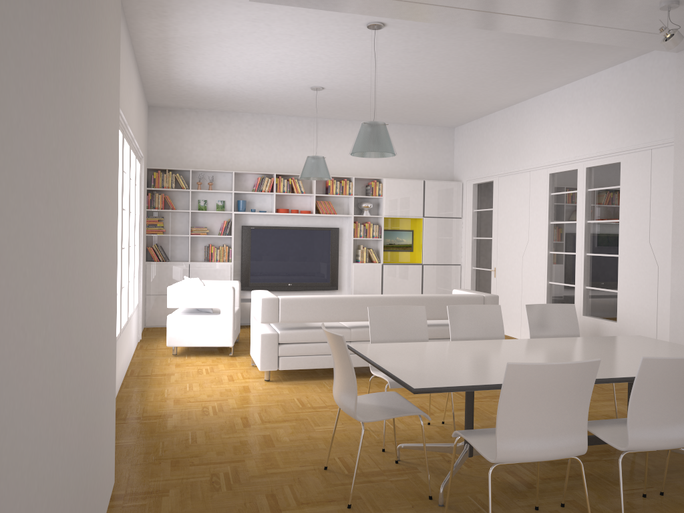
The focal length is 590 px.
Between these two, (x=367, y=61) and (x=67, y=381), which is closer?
(x=67, y=381)

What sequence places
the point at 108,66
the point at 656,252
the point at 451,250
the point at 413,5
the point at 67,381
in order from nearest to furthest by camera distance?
1. the point at 67,381
2. the point at 108,66
3. the point at 413,5
4. the point at 656,252
5. the point at 451,250

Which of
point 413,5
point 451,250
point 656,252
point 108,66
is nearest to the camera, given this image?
point 108,66

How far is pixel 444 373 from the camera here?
3246mm

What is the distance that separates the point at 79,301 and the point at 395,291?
8.30 m

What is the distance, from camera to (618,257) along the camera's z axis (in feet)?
22.2

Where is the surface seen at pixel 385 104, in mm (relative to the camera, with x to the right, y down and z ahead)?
(671, -2139, 9079)

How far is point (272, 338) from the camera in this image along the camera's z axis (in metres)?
5.85

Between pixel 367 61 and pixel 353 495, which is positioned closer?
pixel 353 495

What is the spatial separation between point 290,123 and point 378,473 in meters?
7.41

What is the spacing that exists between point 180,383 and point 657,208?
205 inches

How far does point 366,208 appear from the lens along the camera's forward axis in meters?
10.1

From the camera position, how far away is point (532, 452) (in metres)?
2.65

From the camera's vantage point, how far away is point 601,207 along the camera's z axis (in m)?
7.12

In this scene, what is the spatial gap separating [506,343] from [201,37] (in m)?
4.32

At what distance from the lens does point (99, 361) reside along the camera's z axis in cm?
274

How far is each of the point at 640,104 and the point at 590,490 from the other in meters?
4.60

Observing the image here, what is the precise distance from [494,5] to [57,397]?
429 cm

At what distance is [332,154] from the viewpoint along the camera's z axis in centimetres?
1030

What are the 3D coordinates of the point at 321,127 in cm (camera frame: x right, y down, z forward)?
(-35, -202, 1024)

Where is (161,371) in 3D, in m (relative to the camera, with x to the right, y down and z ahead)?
(-1.90, 1.35, 6.26)

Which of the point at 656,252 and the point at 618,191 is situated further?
the point at 618,191

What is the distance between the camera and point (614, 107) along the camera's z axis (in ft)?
22.6
